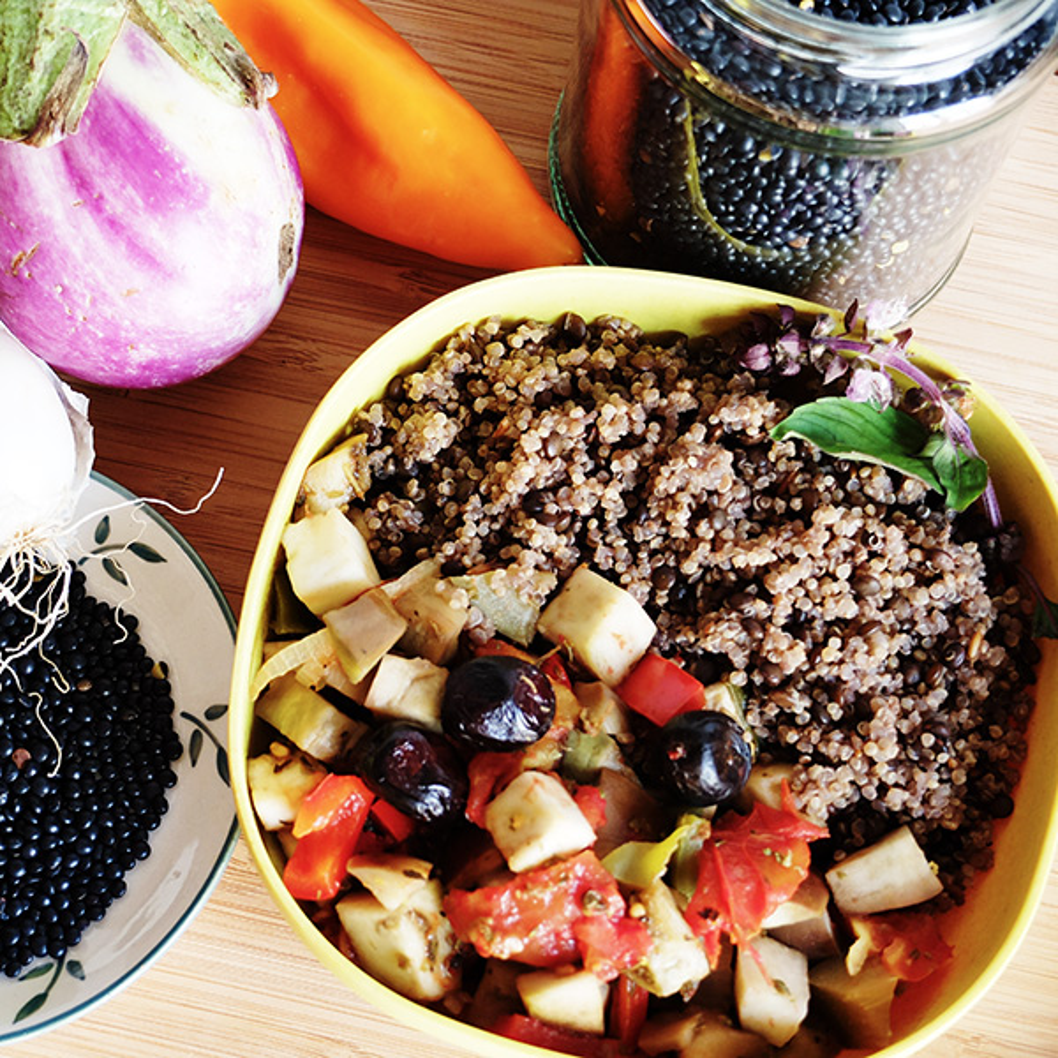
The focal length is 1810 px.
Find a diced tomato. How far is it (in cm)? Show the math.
Pixel: (540, 914)
Edges: (452, 924), (623, 903)
Apparent size = √((623 − 452)² + (924 − 903)²) = 172 px
Actual size ≈ 3.1 cm
Distance from the camera = focal length × actual size / apparent size = 1810 × 3.1 / 172 = 32.6 cm
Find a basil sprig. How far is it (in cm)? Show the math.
Pixel: (889, 445)
Edges: (794, 409), (986, 480)
Apparent size = √((986 − 794)² + (480 − 409)²) = 205 px
Actual size ≈ 3.9 cm
Distance from the camera = focal length × actual size / apparent size = 1810 × 3.9 / 205 = 34.4 cm
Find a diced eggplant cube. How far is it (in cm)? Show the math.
Pixel: (884, 877)
Edges: (831, 891), (930, 864)
Apparent size = √((930 − 831)² + (891 − 864)²) = 103 px
Actual size ≈ 1.9 cm
Distance from the camera = focal length × actual size / apparent size = 1810 × 1.9 / 103 = 33.4 cm
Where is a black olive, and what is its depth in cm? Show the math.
Pixel: (498, 704)
Edges: (441, 706), (554, 700)
Apparent size = √((554 − 441)² + (706 − 700)²) = 113 px
Actual size ≈ 2.1 cm
Distance from the camera = focal length × actual size / apparent size = 1810 × 2.1 / 113 = 33.6 cm
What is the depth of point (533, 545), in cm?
34.7
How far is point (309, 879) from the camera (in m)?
0.333
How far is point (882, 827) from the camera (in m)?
0.348
